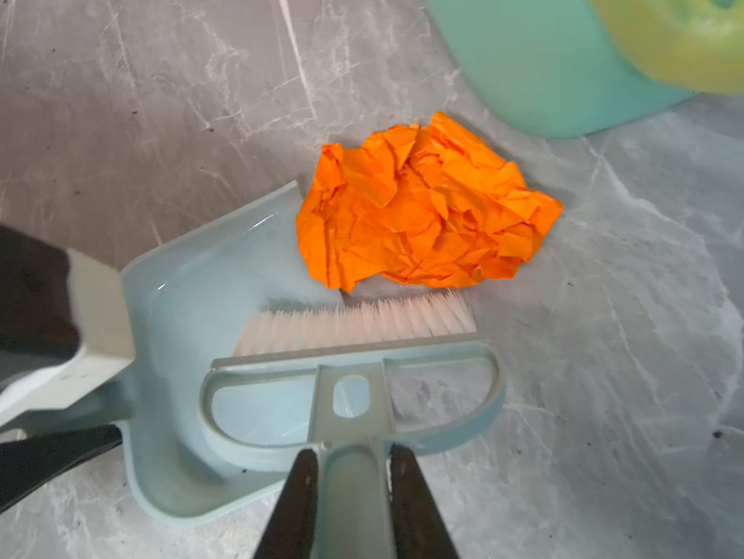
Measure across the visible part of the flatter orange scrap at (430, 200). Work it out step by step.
Real span: about 12.4 cm
Edges: (302, 205), (549, 196)
Span in the image = sqrt((549 - 302)^2 + (205 - 196)^2) = 247 px
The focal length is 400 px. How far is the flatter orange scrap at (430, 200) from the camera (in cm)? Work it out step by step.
Distance = focal length * real span / span in the image = 400 * 12.4 / 247 = 20.1 cm
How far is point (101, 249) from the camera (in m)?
0.237
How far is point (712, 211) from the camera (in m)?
0.193
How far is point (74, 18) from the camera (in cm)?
29.8
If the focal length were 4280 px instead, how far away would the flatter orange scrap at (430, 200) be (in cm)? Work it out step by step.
Distance = focal length * real span / span in the image = 4280 * 12.4 / 247 = 214.9 cm
